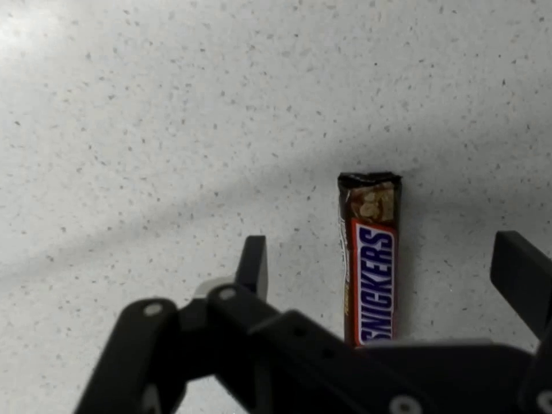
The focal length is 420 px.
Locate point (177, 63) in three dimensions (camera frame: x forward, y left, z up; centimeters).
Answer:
(21.5, 5.0, 7.3)

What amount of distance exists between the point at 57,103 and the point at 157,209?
7.3 centimetres

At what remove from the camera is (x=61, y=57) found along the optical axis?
8.46 inches

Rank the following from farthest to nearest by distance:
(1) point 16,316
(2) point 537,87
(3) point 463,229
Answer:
1. (1) point 16,316
2. (3) point 463,229
3. (2) point 537,87

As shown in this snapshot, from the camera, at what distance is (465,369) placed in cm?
8.4

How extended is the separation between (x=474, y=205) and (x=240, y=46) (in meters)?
0.16

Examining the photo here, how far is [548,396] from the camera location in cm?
6.8

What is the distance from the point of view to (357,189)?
213 millimetres

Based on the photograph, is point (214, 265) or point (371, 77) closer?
point (371, 77)

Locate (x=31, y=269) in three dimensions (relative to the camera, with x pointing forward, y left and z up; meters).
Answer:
(0.251, 0.141, -0.036)

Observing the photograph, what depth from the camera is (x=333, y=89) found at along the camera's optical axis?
0.711 ft

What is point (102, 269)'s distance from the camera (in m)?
0.25

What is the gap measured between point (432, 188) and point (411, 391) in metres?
0.18

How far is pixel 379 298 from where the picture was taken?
0.758 ft

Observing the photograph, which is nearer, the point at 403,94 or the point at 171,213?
the point at 403,94

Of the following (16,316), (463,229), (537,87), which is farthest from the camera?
(16,316)

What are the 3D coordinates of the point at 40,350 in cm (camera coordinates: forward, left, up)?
(26.8, 14.4, -8.8)

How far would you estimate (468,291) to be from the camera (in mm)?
252

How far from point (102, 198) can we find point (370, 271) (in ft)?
0.50

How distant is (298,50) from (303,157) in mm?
55

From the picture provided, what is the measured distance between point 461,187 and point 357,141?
66 millimetres

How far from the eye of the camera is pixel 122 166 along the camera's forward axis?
231 mm
